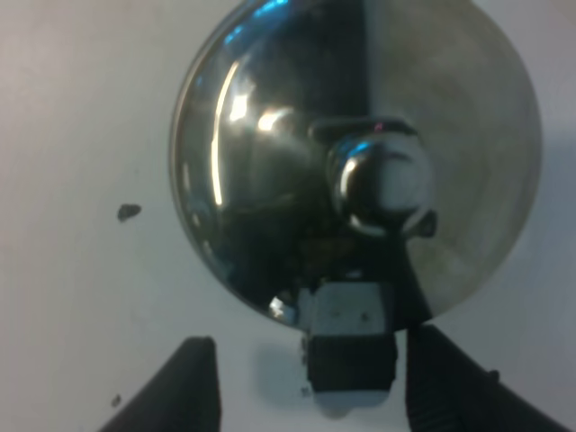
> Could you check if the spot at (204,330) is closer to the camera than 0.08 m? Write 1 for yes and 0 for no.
0
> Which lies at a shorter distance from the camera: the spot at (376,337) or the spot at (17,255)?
the spot at (376,337)
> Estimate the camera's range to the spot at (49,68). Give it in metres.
0.197 m
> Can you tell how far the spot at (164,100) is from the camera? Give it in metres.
0.200 m
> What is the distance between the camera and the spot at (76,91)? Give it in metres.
0.198 m
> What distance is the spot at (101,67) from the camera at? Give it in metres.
0.198 m
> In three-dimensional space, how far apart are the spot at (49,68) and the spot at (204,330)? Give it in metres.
0.111 m
